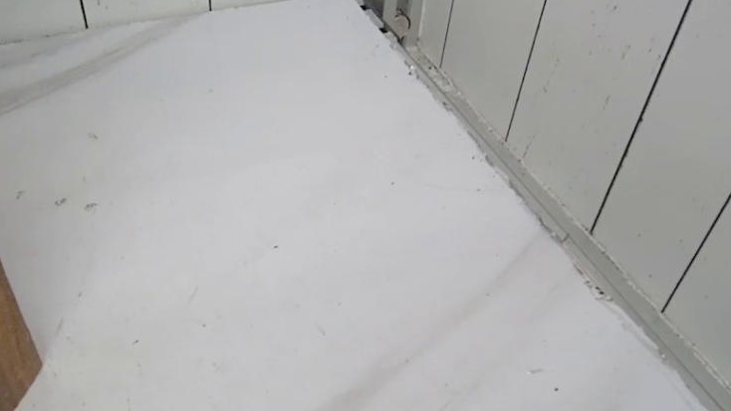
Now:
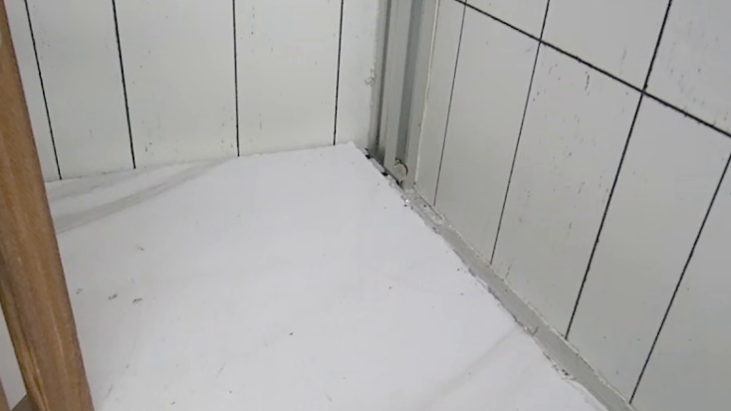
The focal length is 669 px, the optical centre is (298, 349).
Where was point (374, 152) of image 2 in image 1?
[372, 2]
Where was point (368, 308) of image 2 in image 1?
[367, 209]
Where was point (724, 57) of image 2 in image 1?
out of view
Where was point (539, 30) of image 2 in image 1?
out of view
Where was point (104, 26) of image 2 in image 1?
out of view
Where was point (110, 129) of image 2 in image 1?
out of view
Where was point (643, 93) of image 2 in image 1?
out of view
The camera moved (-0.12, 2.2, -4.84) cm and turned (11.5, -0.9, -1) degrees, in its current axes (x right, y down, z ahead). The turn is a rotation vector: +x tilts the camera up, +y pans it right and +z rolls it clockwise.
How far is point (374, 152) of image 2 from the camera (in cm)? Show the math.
In image 1: (372, 2)
Lens distortion: small, but non-square pixels can throw off triangulation
Depth ~ 52.9 cm
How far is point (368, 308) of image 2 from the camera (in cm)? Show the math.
In image 1: (367, 209)
Lens distortion: small, but non-square pixels can throw off triangulation
Depth ~ 33.5 cm
